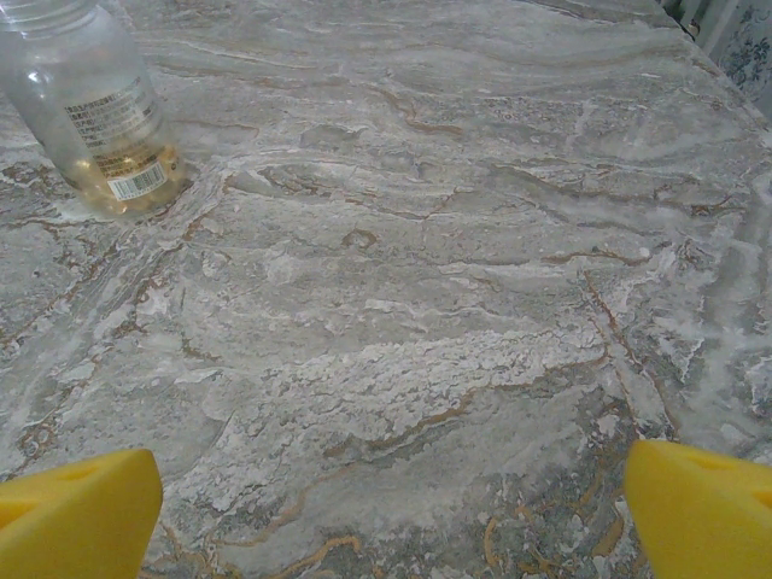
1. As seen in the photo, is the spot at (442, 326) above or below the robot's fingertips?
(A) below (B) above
(B) above
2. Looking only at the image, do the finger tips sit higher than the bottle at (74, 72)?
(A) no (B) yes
(A) no
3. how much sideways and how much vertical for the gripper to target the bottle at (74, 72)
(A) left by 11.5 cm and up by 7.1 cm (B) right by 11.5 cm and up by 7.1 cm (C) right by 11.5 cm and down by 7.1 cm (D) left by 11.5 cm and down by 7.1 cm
(A) left by 11.5 cm and up by 7.1 cm
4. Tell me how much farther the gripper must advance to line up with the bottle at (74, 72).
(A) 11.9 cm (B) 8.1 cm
(A) 11.9 cm
